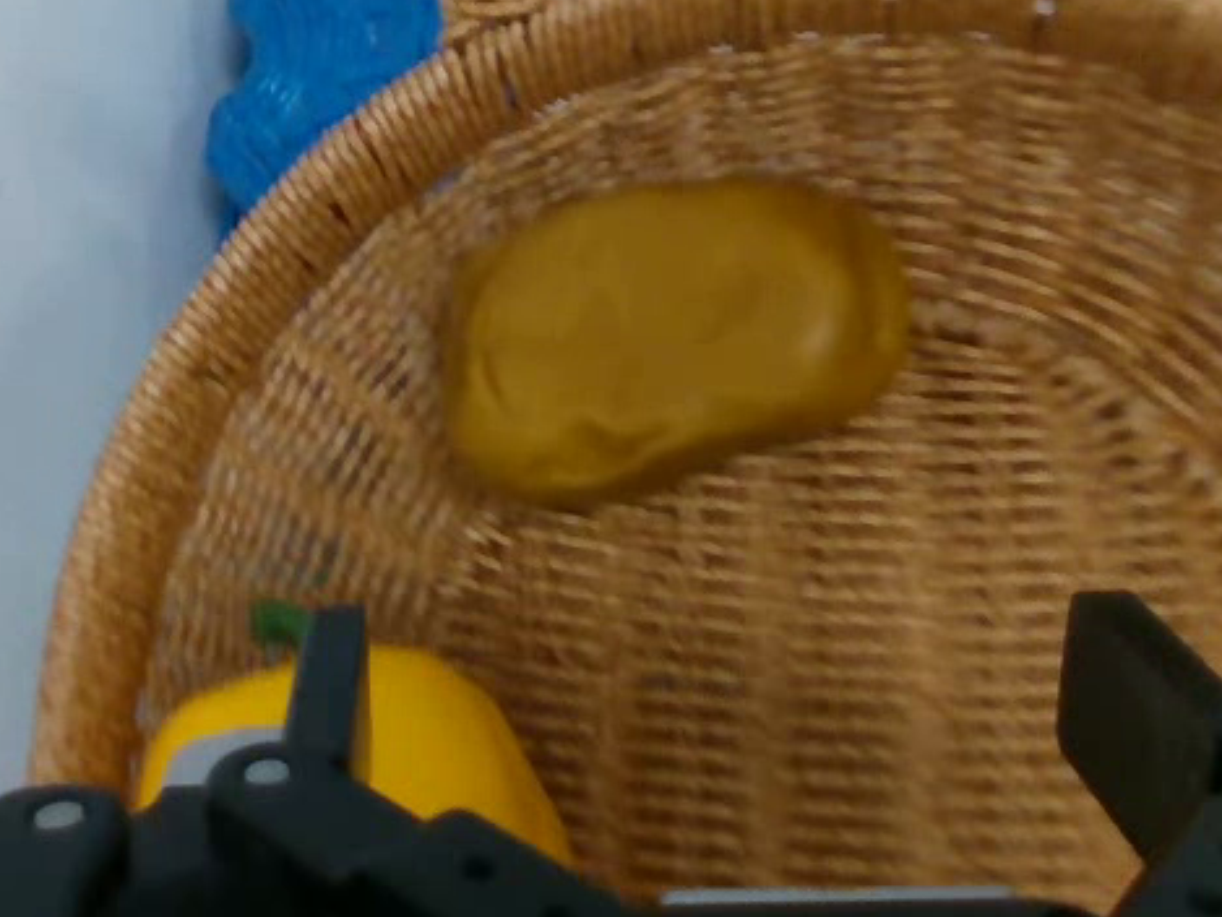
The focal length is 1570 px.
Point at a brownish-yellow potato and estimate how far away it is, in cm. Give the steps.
Location: (652, 332)
Endpoints: (447, 386), (902, 272)
Apparent span = sqrt((902 - 447)**2 + (386 - 272)**2) = 469 px
Real span ~ 8.7 cm
Depth = focal length * real span / apparent span = 1570 * 8.7 / 469 = 29.1 cm
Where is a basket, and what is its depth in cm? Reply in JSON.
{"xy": [769, 670], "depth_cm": 30.2}
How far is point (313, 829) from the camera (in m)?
0.13
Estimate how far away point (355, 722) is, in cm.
14.9
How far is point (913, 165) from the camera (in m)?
0.31
